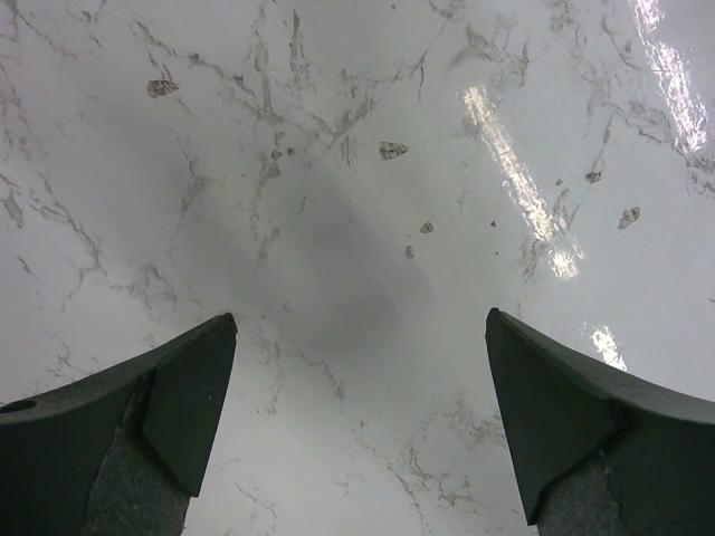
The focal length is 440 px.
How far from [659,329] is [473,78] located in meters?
0.143

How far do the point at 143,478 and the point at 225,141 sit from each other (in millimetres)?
116

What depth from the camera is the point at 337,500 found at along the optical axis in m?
0.214

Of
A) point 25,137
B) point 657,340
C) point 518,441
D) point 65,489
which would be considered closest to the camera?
point 65,489

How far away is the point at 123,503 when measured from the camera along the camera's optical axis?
8.1 cm

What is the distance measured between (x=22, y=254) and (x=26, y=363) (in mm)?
48

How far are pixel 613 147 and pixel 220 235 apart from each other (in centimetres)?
15.9

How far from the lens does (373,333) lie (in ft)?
0.618

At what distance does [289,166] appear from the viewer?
165mm

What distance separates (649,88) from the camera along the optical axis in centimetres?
16.7

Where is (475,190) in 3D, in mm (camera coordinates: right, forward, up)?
(44, 173, 31)

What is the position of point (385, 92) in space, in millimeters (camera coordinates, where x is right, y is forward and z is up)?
(8, 160, 65)

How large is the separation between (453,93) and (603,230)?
86 mm

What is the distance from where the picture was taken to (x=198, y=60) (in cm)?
15.2

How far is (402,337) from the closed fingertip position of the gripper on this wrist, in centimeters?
4.6

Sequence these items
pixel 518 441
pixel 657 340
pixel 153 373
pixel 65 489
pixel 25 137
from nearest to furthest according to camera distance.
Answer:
pixel 65 489, pixel 153 373, pixel 518 441, pixel 25 137, pixel 657 340

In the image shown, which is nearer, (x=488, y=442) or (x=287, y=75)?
(x=287, y=75)

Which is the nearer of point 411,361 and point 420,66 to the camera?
point 420,66

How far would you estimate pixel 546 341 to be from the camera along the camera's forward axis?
4.52 inches

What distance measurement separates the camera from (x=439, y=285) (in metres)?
0.184

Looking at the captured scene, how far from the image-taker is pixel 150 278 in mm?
173

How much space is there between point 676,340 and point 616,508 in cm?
16.4

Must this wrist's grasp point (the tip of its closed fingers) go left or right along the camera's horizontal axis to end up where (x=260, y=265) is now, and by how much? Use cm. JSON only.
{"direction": "left", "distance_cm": 4.0}

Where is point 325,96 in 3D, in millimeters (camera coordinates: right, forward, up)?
(-14, 159, 63)

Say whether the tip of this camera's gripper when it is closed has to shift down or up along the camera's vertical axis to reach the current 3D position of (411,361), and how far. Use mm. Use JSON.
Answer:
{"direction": "down", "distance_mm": 22}

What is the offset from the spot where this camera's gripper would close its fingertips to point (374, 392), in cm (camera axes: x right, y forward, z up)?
(0.7, 4.8, -3.7)

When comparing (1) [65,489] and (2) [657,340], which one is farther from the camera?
(2) [657,340]
